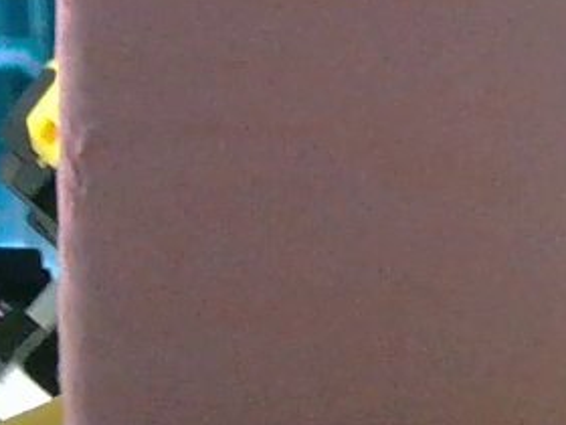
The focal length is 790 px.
which of the surface at (29, 53) and the surface at (393, 175) does the camera see from farther away
Return JSON. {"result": "surface at (29, 53)"}
closest to cam between the surface at (49, 134) and the surface at (134, 140)? Return JSON. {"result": "surface at (134, 140)"}
Could you figure out which of the surface at (17, 215) and the surface at (271, 27) is farther away? Return JSON. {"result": "surface at (17, 215)"}
Estimate the real-world distance between the surface at (393, 175) and the surface at (49, 134). In mm, please. Return JSON. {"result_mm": 252}
What distance is the surface at (286, 114) from the camera at in mm? Return JSON. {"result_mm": 57}
